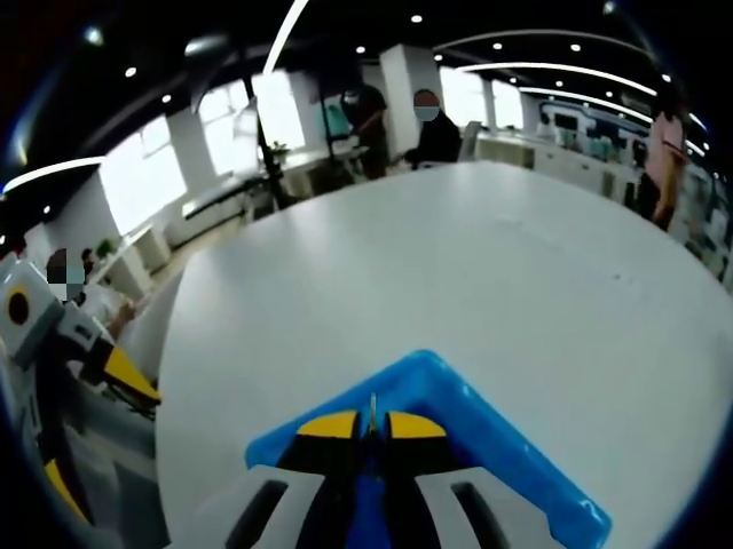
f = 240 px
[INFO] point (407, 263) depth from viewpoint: 0.308 meters
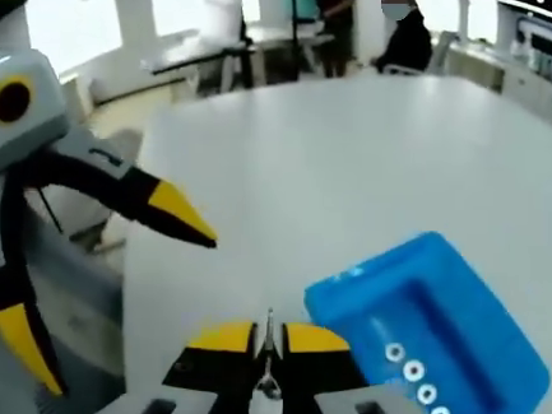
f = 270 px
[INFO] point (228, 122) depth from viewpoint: 0.503 meters
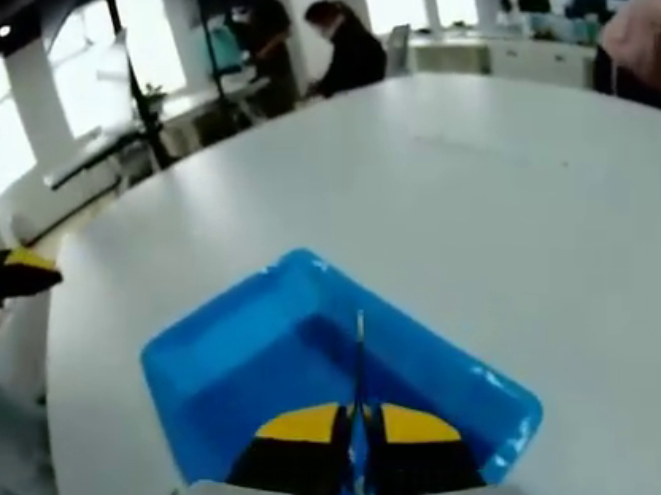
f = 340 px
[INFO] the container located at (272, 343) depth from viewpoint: 0.218 meters
